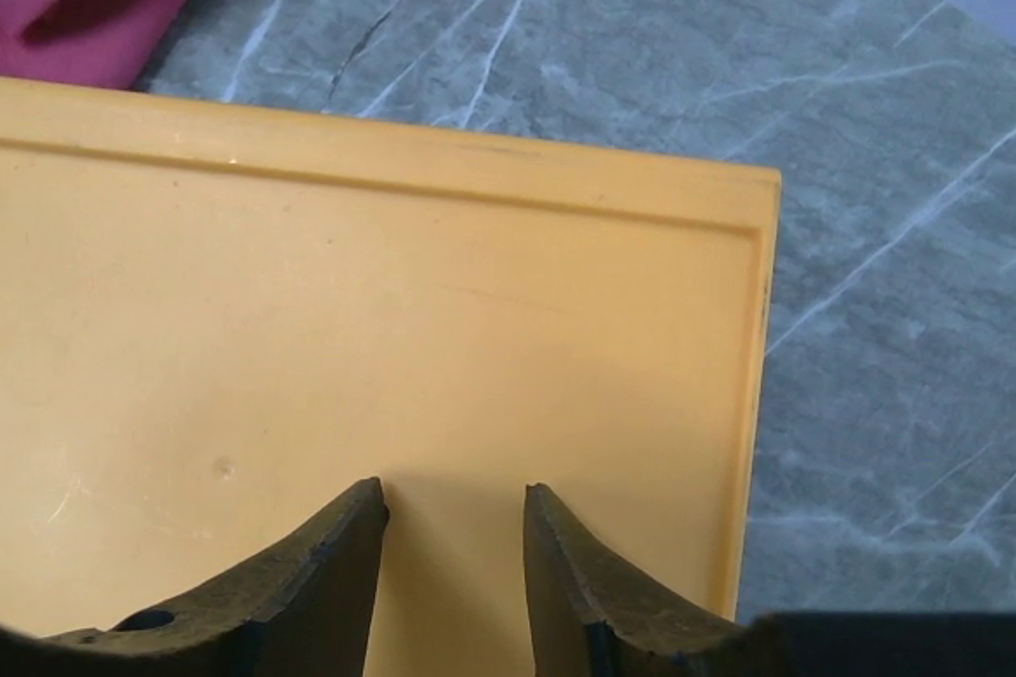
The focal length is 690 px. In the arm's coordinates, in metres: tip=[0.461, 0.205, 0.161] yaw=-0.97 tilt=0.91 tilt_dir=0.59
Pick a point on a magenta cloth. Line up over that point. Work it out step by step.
Magenta cloth: at (72, 42)
Where the gripper would land: (450, 496)
Offset right in the picture ≈ -0.161 m
Offset up in the picture ≈ 0.174 m
Picture right, in the arm's axes = (cos(yaw), sin(yaw)) = (cos(-0.97), sin(-0.97)) = (0.565, -0.825)
Picture up, in the arm's axes = (-sin(yaw), cos(yaw)) = (0.825, 0.565)
Move = offset right * picture right + offset up * picture up = -0.161 * (0.565, -0.825) + 0.174 * (0.825, 0.565) = (0.053, 0.231) m
Target = tip + move = (0.461, 0.205) + (0.053, 0.231) = (0.514, 0.436) m
Length of the move = sqrt(0.053^2 + 0.231^2) = 0.237 m
Lined up already (within 0.02 m)? 0.237 >= 0.02, so no
